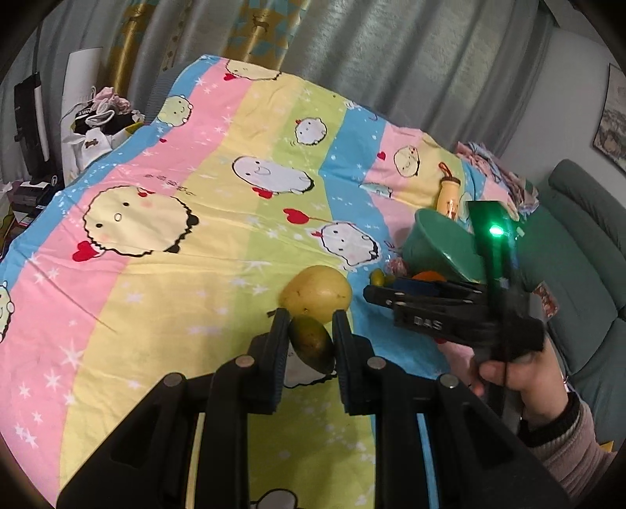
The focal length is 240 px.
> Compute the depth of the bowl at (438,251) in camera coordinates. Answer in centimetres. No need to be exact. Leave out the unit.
28
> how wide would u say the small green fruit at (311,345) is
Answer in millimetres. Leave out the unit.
18
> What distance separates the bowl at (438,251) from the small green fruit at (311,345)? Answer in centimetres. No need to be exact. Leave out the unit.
25
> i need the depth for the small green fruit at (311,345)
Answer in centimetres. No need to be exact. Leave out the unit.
11
